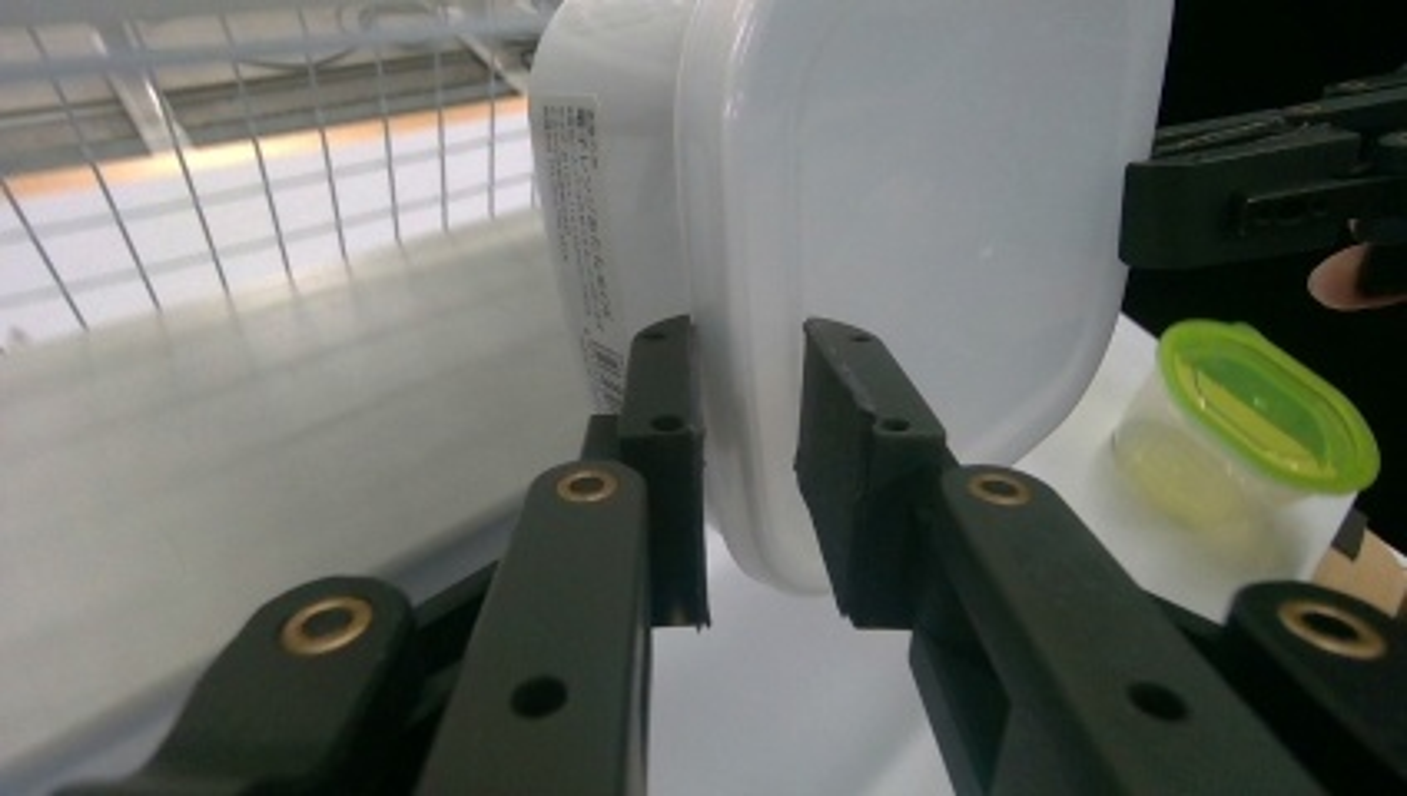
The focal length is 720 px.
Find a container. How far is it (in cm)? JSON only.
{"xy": [1242, 439], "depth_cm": 33.1}
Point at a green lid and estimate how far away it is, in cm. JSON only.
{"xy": [1269, 406], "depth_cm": 36.5}
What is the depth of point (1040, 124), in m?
0.15
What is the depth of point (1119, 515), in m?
0.35
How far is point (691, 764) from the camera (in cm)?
23.8
